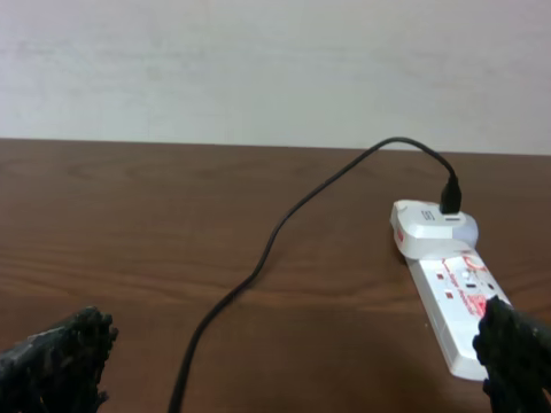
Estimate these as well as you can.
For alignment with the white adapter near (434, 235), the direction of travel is right.
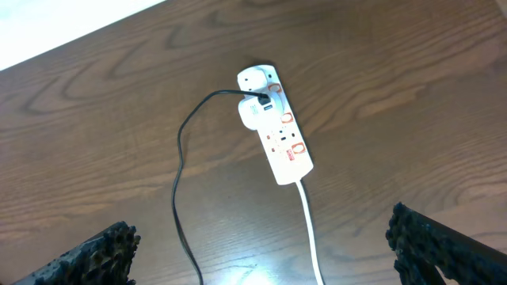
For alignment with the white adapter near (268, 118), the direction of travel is right.
